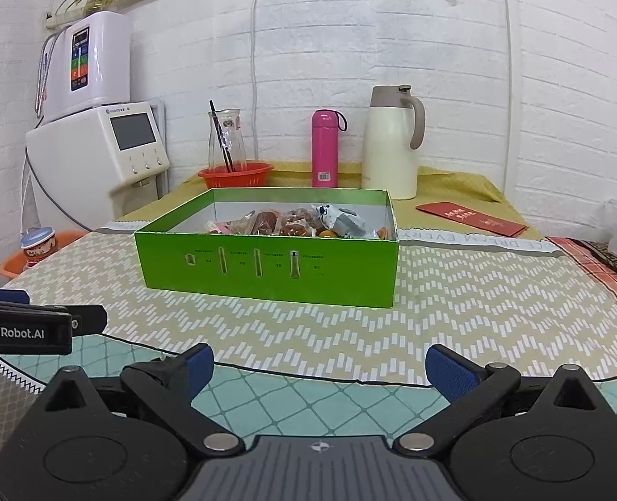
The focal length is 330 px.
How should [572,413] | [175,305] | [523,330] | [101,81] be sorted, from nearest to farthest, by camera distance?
[572,413] < [523,330] < [175,305] < [101,81]

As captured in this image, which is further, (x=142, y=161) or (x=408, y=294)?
(x=142, y=161)

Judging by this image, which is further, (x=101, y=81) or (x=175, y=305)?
(x=101, y=81)

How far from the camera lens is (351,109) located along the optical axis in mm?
770

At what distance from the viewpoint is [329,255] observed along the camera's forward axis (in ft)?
0.968

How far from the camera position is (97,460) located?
4.2 cm

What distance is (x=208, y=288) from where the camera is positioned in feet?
1.099

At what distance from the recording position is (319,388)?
21.7 centimetres

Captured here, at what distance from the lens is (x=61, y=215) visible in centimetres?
79.5

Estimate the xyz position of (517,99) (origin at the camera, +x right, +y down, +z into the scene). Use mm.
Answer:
(519, -387, 655)

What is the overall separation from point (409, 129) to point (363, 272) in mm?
489

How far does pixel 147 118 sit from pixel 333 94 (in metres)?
0.523

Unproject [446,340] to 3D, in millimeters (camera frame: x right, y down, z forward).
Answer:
(114, 74, 253)

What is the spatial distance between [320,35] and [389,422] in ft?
2.739

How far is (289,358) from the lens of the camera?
247 mm

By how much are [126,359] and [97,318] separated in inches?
3.50

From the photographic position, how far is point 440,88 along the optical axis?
2.302ft

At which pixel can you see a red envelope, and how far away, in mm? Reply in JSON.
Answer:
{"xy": [471, 219], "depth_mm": 569}
